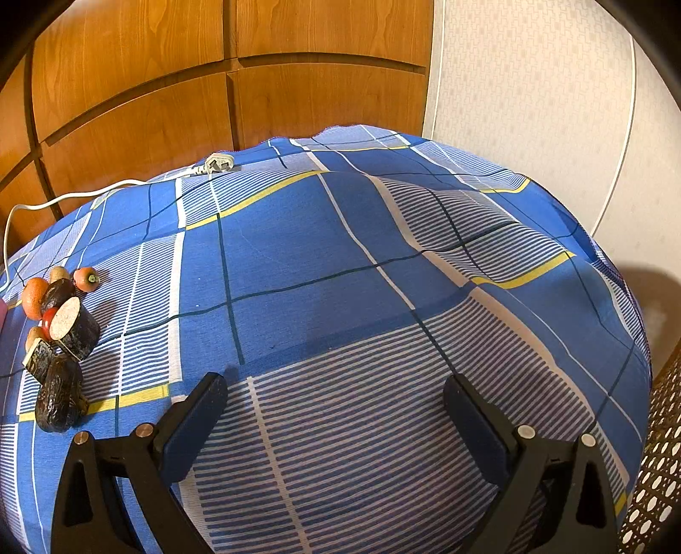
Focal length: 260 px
The surface at (134, 404) is at a depth of 0.095 m.
The surface at (356, 318) is at a depth of 0.139 m.
The surface at (209, 203) is at a depth of 0.215 m.
The surface at (195, 450) is at a depth of 0.070 m.
The surface at (156, 274) is at a depth of 0.162 m.
The surface at (209, 445) is at a depth of 0.088 m.
Taking depth into account, the surface at (134, 404) and the surface at (263, 150) are 0.368 m apart.
